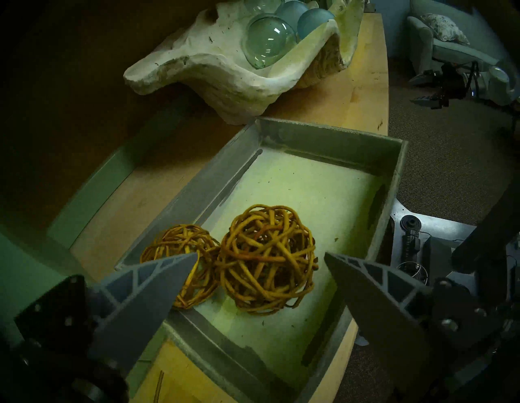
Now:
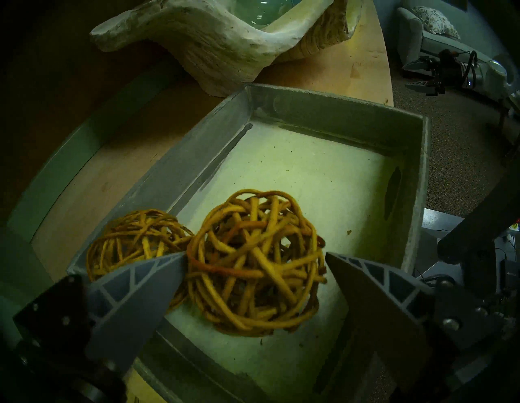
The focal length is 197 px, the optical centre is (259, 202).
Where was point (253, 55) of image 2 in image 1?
[259, 97]
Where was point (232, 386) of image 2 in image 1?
[239, 357]
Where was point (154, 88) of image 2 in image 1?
[179, 116]
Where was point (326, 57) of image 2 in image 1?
[329, 83]
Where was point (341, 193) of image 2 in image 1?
[332, 208]
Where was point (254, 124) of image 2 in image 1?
[263, 149]
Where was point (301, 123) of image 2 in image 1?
[302, 148]
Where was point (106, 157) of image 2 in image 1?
[140, 177]
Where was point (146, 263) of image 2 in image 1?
on the gripper
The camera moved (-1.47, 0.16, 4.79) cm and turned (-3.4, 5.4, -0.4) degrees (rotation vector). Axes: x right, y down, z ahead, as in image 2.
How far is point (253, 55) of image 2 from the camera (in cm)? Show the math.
Match in image 1: (259, 97)
Lens distortion: too large to triangulate
Depth ≈ 18.1 cm
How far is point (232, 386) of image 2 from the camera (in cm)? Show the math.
Match in image 1: (239, 357)
Lens distortion: too large to triangulate
Depth ≈ 11.4 cm
